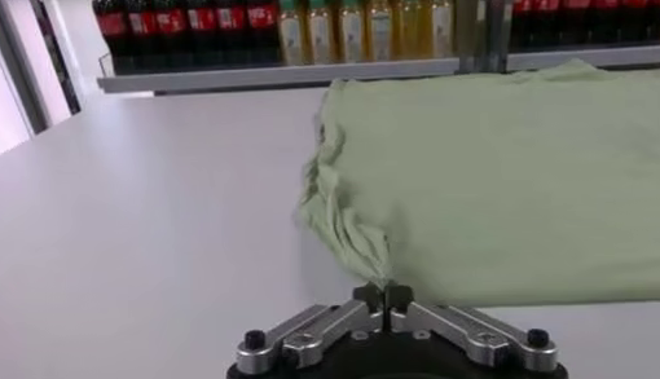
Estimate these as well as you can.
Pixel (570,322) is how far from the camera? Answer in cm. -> about 23.4 cm
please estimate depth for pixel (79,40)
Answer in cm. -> about 167.4 cm
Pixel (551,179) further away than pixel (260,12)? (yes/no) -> no
